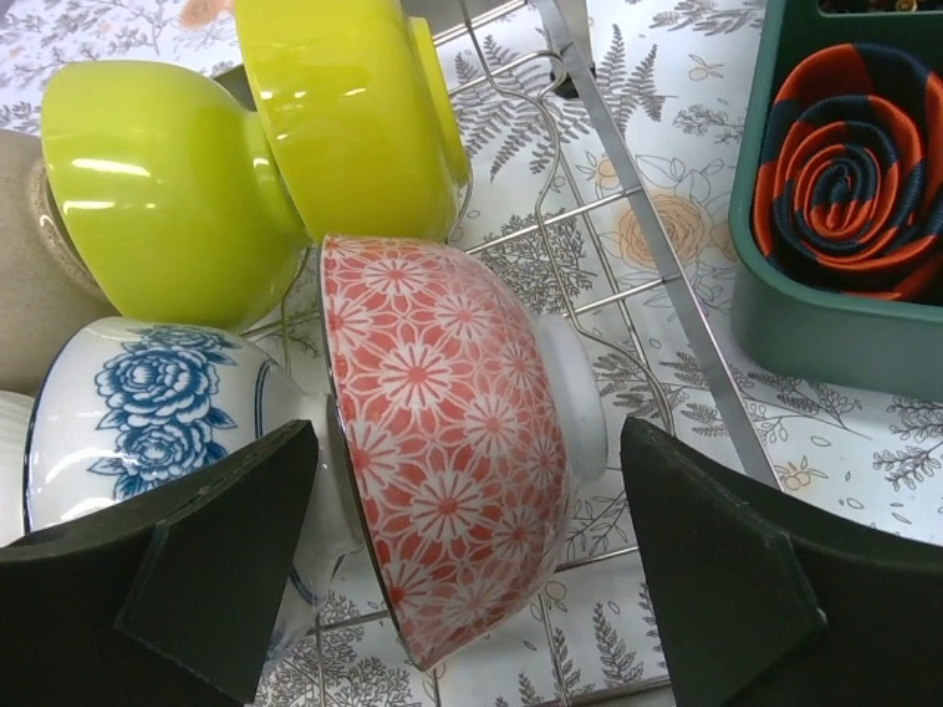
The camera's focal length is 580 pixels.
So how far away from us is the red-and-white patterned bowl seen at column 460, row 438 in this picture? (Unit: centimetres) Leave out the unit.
11.9
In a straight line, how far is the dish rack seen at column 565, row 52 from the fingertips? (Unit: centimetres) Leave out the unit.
25.2
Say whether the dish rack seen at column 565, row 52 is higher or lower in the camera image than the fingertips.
higher
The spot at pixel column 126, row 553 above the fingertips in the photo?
no
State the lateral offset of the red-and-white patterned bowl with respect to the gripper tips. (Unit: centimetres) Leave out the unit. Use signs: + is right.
-0.1
